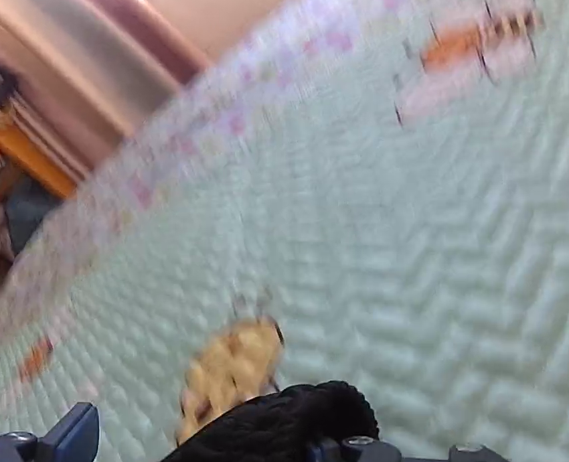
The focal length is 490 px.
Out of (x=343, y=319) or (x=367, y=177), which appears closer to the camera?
(x=343, y=319)

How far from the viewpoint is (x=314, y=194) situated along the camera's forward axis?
1.269 ft

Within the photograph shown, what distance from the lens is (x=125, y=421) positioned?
1.086ft

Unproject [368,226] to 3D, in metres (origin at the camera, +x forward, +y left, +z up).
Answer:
(0.309, -0.052, 0.003)

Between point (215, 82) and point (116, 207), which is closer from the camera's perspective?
point (116, 207)

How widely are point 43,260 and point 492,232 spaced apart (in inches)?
42.60

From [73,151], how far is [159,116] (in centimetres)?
109.4

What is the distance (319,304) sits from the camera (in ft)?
0.938

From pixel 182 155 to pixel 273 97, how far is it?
20.3 centimetres

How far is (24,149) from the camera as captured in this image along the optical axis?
2011 mm

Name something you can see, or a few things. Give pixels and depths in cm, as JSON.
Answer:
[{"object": "quilt", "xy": [491, 294], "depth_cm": 20.8}]

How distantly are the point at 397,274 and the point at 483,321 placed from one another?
0.215 ft

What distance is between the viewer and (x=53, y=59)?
6.451 feet

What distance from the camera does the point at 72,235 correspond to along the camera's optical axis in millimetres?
1006

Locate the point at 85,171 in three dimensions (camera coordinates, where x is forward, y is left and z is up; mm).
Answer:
(2203, 917, 297)

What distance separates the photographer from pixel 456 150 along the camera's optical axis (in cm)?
30.1

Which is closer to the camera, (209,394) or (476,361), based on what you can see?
(476,361)

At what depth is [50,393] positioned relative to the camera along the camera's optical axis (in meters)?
0.468
